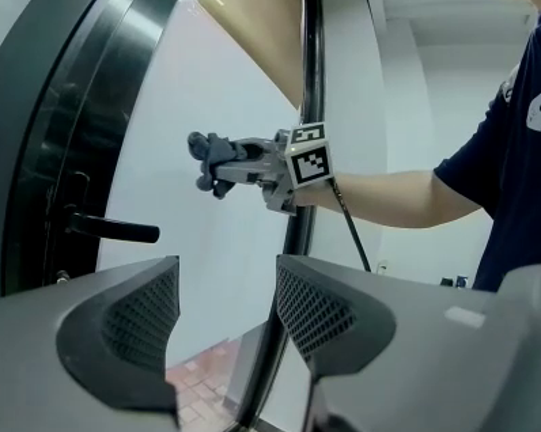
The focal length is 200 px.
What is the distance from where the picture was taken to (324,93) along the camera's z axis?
0.91 m

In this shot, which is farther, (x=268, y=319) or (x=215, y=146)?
(x=268, y=319)

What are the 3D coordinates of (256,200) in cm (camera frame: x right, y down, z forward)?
(-4.0, -4.4, 59.6)

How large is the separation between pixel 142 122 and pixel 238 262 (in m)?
0.43

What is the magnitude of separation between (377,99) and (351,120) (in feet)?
0.53

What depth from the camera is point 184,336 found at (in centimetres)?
43.4

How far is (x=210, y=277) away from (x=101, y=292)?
45.7cm

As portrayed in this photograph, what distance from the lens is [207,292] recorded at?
1.571 feet

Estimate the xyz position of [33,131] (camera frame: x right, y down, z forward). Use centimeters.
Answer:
(-23.2, -7.0, 10.7)

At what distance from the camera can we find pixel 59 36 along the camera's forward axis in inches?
3.31

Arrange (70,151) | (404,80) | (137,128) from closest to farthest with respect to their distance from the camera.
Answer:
(70,151)
(137,128)
(404,80)

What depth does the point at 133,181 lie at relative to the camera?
270 mm

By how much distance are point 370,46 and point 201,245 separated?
4.063ft

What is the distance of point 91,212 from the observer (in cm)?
21.3

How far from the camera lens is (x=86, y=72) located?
0.13 m

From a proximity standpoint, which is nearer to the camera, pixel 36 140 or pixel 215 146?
pixel 36 140

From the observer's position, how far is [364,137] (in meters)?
0.86

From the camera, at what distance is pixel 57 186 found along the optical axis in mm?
148

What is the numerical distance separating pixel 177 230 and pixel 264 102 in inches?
17.41

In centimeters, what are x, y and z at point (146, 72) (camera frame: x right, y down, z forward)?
(-18.9, -21.9, 22.7)

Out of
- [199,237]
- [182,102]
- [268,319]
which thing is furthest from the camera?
[268,319]

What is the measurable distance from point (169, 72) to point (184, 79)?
1.40 inches

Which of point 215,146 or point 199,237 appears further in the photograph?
point 199,237
